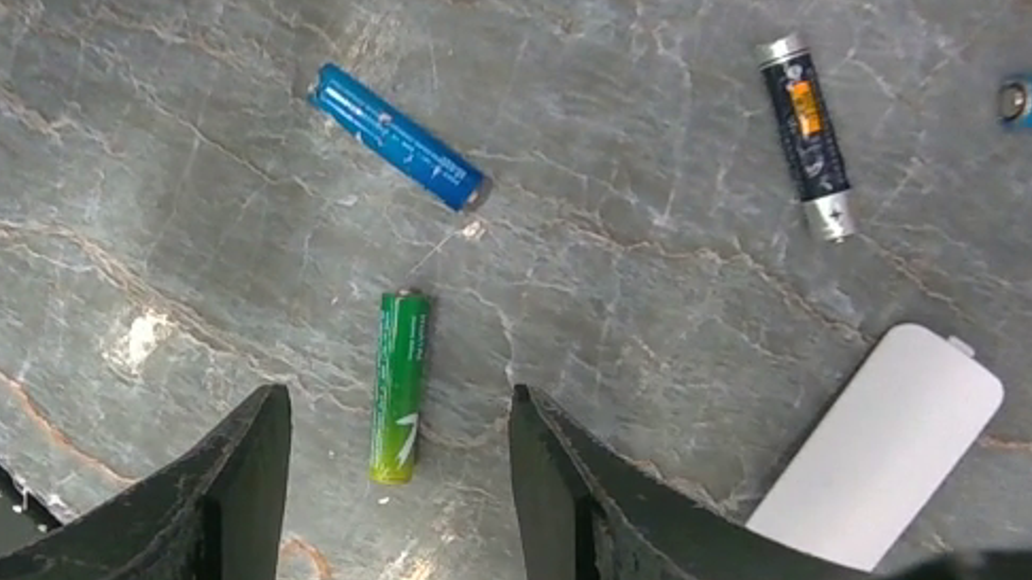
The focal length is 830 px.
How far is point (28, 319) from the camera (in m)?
0.205
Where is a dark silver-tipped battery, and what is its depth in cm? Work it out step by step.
Location: (810, 147)
Opposite edges: (777, 41), (839, 240)
Size in the image = sqrt((839 - 777)^2 + (240 - 41)^2) = 208 px
True size ≈ 4.2 cm
Distance from the camera = focal length * true size / size in the image = 830 * 4.2 / 208 = 16.8 cm
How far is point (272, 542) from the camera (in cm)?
12.9
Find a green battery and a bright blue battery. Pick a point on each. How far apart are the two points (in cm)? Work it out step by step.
Green battery: at (404, 311), depth ≈ 18.2 cm
Bright blue battery: at (342, 98), depth ≈ 17.8 cm
Difference in the image plane ≈ 4.7 cm
Depth difference = 18.2 - 17.8 = 0.4 cm
Straight-line distance = sqrt(difference in the image plane^2 + depth difference^2) = sqrt(4.7^2 + 0.4^2) = 4.7 cm
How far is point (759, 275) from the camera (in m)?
0.179
